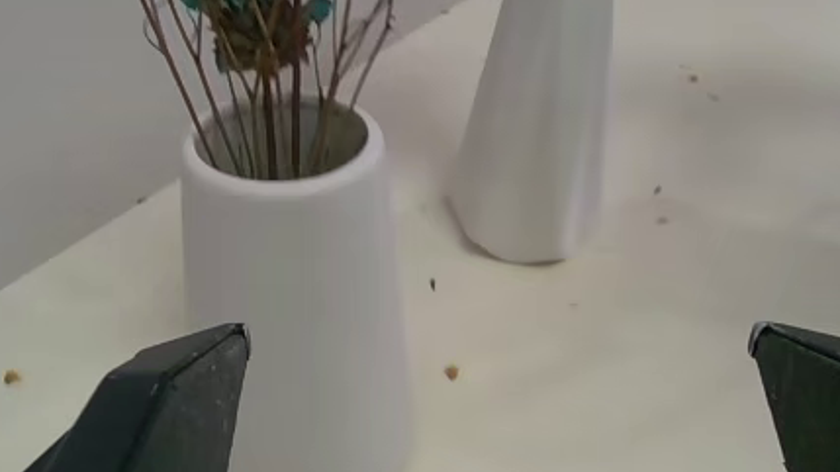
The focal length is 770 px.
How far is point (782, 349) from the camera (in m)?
0.096
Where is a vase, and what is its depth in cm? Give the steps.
Pixel: (527, 177)
Opposite edges: (475, 102), (605, 111)
Size in pixels = √((605 - 475)² + (111 - 102)²) = 130 px
True size ≈ 5.9 cm
Distance from the camera = focal length × true size / size in pixels = 770 × 5.9 / 130 = 34.9 cm
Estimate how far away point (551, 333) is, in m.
0.350
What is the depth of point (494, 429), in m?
0.309
